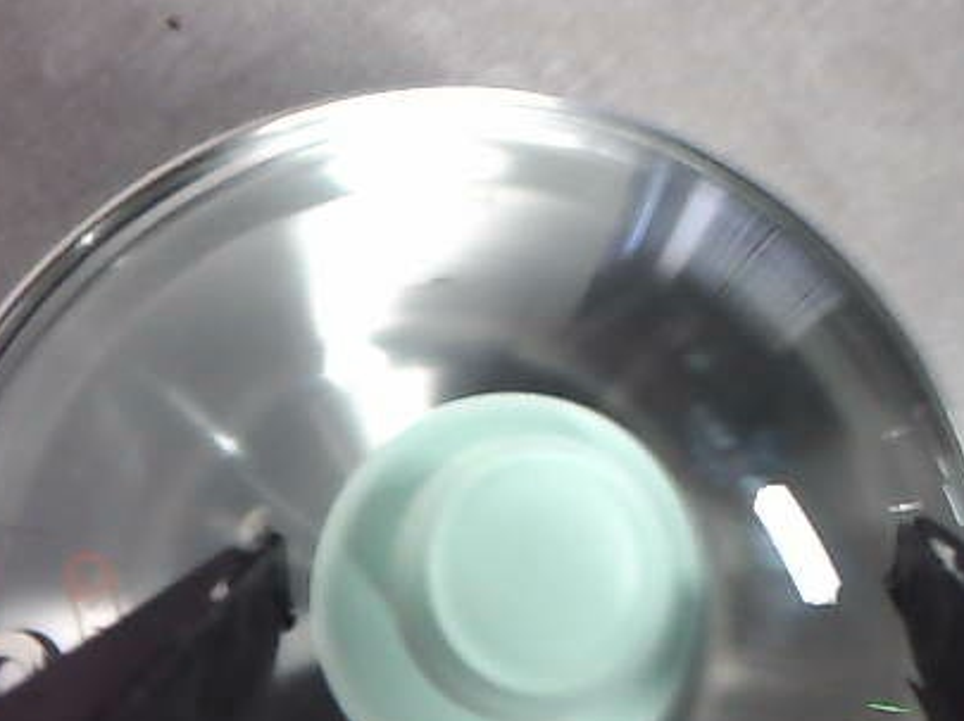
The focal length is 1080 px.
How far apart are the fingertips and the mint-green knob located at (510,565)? about 1.3 cm
